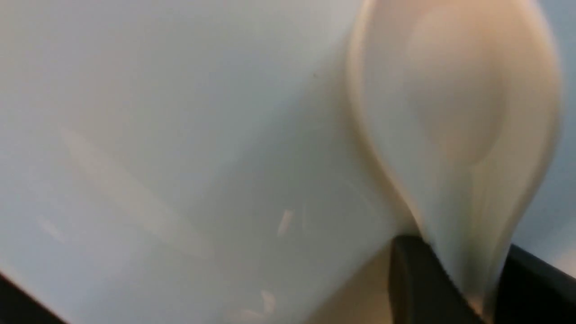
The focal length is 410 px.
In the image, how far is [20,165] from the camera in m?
0.096

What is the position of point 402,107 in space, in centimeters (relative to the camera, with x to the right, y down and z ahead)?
(2.8, -1.5, 10.2)

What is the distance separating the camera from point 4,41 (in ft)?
0.285

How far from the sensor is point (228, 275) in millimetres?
110

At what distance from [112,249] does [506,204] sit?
0.102m

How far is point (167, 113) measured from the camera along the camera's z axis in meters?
0.095

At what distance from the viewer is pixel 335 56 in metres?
0.092

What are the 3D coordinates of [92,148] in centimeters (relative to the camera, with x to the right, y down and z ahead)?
(-4.6, -0.4, 9.6)

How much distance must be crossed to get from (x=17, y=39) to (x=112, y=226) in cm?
4.7

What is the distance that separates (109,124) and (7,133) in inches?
0.91

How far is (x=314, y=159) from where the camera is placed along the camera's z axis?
3.96 inches

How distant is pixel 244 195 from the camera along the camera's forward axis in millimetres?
103

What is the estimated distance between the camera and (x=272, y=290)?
0.369 ft

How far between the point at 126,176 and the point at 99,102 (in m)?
0.019

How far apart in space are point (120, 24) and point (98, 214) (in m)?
0.046

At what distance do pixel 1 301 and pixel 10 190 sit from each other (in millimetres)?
29

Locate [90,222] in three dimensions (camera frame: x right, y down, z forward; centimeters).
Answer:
(-5.0, 1.4, 10.2)

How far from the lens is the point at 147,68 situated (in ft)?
0.298
